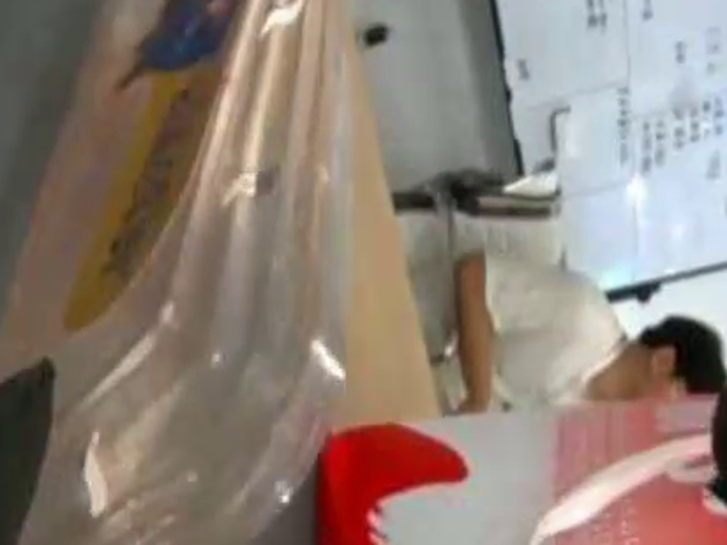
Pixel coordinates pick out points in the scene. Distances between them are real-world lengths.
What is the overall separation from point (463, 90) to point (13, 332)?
3.134 meters

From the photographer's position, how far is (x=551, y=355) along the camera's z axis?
2333 mm

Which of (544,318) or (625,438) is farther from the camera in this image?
(544,318)

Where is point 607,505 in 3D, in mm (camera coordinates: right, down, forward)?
(103, 74, 364)

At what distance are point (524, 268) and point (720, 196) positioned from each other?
1.092 meters

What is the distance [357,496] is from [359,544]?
25mm

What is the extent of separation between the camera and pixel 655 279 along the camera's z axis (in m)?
3.276

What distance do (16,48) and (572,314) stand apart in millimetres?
2231

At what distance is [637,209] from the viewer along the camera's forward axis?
3213 millimetres

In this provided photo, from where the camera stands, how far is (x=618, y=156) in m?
3.155

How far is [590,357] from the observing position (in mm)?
2336

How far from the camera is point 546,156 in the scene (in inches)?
125.86

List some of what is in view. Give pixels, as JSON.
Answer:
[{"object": "tray", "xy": [193, 307]}]

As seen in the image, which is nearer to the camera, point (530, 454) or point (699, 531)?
point (699, 531)

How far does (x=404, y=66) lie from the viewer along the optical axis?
3.262 m

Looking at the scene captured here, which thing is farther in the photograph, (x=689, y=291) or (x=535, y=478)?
(x=689, y=291)

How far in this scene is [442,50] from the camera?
3237 mm

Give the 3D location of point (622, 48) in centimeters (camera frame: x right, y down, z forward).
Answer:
(85.7, -55.3, 302.3)
